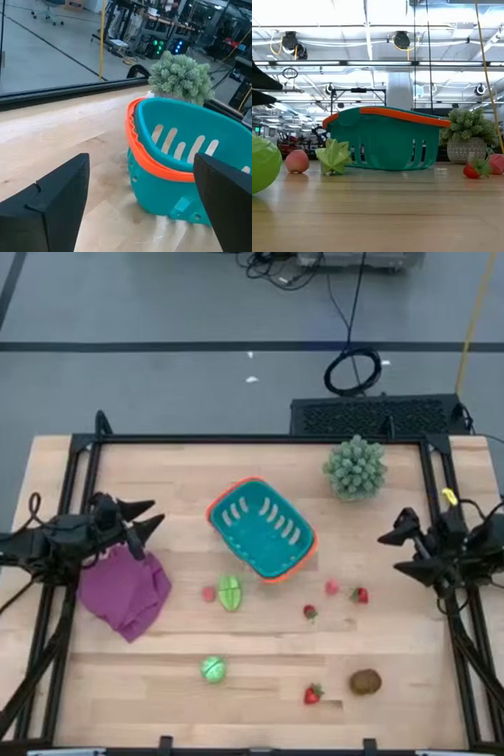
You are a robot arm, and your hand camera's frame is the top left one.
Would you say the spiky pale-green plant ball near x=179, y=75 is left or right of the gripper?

Right

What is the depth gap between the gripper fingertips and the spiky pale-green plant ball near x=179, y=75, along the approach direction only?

About 40.0 cm

